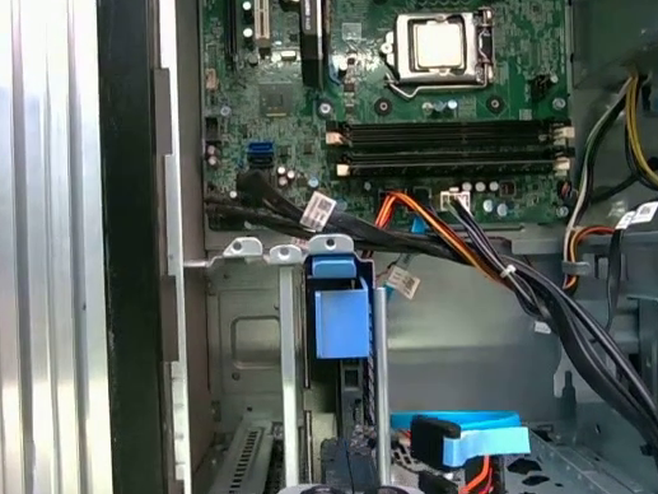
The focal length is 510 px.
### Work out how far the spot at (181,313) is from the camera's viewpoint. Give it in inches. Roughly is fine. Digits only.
7

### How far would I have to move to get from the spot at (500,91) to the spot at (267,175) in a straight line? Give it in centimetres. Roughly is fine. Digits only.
17

